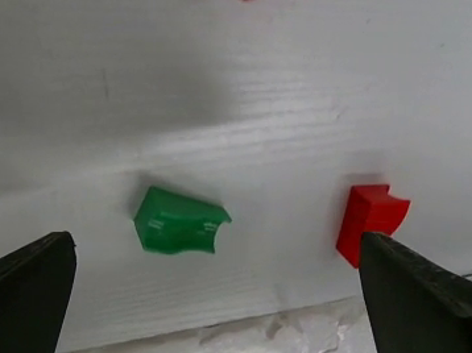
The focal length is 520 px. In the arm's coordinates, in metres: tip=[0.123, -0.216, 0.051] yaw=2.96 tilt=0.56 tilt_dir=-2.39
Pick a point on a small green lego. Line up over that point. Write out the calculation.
Small green lego: at (174, 224)
Going straight down, the gripper lands at: (175, 184)
Offset right in the image ≈ -0.004 m
Offset up in the image ≈ -0.010 m
Image right, in the arm's axes = (cos(yaw), sin(yaw)) = (cos(2.96), sin(2.96)) = (-0.984, 0.181)
Image up, in the arm's axes = (-sin(yaw), cos(yaw)) = (-0.181, -0.984)
Move = offset right × image right + offset up × image up = -0.004 × (-0.984, 0.181) + (-0.010) × (-0.181, -0.984) = (0.006, 0.009) m
New position = tip + move = (0.123, -0.216) + (0.006, 0.009) = (0.129, -0.207) m
Length of the move = √(0.006² + 0.009²) = 0.011 m
Already lined up (within 0.02 m)? 0.011 < 0.02, so yes
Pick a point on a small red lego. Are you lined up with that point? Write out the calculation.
Small red lego: at (375, 211)
Going straight down, the gripper lands at: (175, 184)
Offset right in the image ≈ 0.078 m
Offset up in the image ≈ -0.020 m
Image right, in the arm's axes = (cos(yaw), sin(yaw)) = (cos(2.96), sin(2.96)) = (-0.984, 0.181)
Image up, in the arm's axes = (-sin(yaw), cos(yaw)) = (-0.181, -0.984)
Move = offset right × image right + offset up × image up = 0.078 × (-0.984, 0.181) + (-0.020) × (-0.181, -0.984) = (-0.073, 0.034) m
New position = tip + move = (0.123, -0.216) + (-0.073, 0.034) = (0.050, -0.182) m
Length of the move = √((-0.073)² + 0.034²) = 0.081 m
Lined up (within 0.02 m)? 0.081 ≥ 0.02, so no
